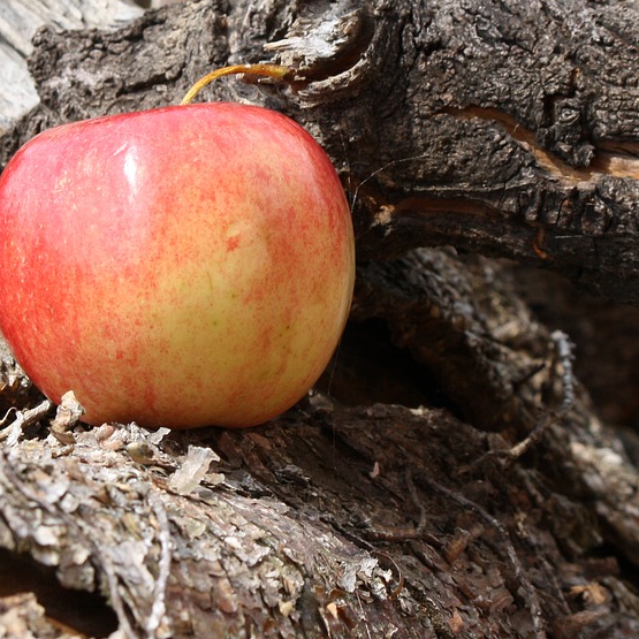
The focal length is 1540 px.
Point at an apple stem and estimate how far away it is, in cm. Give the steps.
Position in the image: (242, 71)
Endpoints: (179, 101), (294, 70)
Size in the image = √((294 − 179)² + (101 − 70)²) = 119 px
Physical size ≈ 2.4 cm
Depth = focal length × physical size ÷ size in the image = 1540 × 2.4 ÷ 119 = 31.1 cm
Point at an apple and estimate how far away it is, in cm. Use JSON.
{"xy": [173, 264], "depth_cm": 28.0}
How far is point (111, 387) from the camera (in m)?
0.294
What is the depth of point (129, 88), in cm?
34.0
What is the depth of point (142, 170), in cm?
28.2
